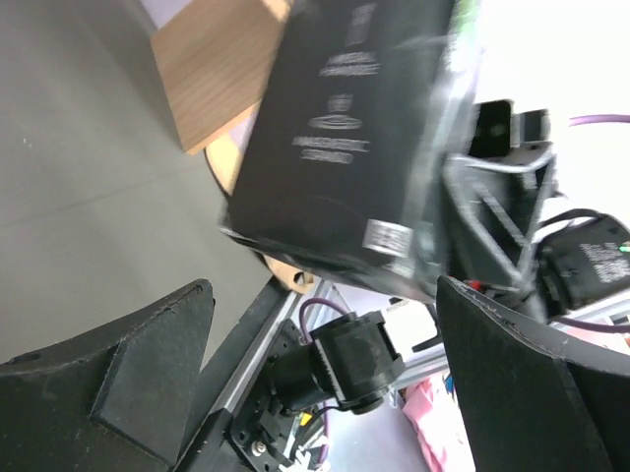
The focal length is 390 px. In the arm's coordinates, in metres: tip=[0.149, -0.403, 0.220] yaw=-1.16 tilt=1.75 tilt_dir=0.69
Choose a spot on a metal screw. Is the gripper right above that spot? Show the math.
Metal screw: pixel (259, 447)
Going straight down, the gripper lands at: (16, 447)
Gap right in the image: about 0.181 m
Gap up in the image: about 0.084 m
Image right, in the arm's axes = (cos(yaw), sin(yaw)) = (cos(-1.16), sin(-1.16)) = (0.399, -0.917)
Image up, in the arm's axes = (-sin(yaw), cos(yaw)) = (0.917, 0.399)
Move = gap right * image right + gap up * image up = 0.181 * (0.399, -0.917) + 0.084 * (0.917, 0.399) = (0.149, -0.132) m
Target = tip + move = (0.149, -0.403) + (0.149, -0.132) = (0.298, -0.535) m
Length of the move = sqrt(0.149^2 + (-0.132)^2) = 0.199 m
Lined up (within 0.02 m)? 0.199 >= 0.02, so no
